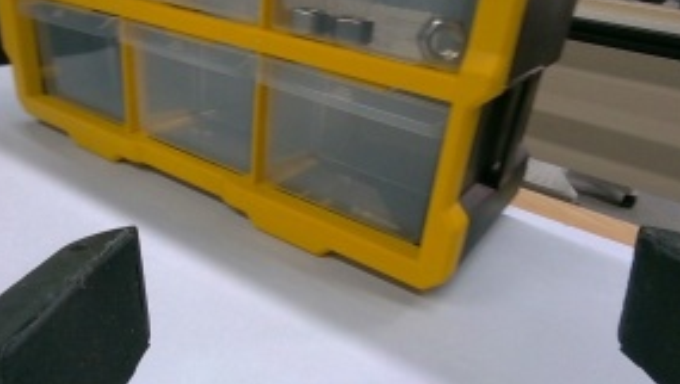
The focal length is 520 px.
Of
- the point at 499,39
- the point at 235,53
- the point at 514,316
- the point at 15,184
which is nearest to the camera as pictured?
the point at 499,39

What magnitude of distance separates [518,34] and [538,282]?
0.153m

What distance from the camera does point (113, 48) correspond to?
378 mm

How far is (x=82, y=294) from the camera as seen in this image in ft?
0.244

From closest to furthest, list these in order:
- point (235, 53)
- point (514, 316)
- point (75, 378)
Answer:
point (75, 378) < point (514, 316) < point (235, 53)

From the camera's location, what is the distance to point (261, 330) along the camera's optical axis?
24.4 centimetres

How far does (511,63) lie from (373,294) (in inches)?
5.32

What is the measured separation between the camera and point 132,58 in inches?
14.21

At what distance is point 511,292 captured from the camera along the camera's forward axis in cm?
29.8

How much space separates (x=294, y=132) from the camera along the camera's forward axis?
0.307m

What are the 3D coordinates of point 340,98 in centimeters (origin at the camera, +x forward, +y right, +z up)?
(26.7, 0.0, 4.7)

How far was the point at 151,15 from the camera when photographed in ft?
1.085

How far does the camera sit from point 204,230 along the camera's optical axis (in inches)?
12.62

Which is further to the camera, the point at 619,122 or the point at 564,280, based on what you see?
the point at 619,122

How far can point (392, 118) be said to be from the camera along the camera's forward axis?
0.836 ft

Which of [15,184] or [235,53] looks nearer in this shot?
[235,53]

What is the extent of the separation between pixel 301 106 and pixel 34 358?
0.245m

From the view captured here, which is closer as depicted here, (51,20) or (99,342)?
(99,342)

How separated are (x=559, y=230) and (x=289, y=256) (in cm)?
20.5

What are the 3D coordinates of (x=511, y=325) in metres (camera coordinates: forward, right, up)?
(0.269, 0.090, -0.070)

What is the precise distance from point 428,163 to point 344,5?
0.090 m

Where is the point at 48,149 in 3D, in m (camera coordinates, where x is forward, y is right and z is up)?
(0.404, -0.227, 0.033)

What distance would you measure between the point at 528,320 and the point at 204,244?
7.40 inches
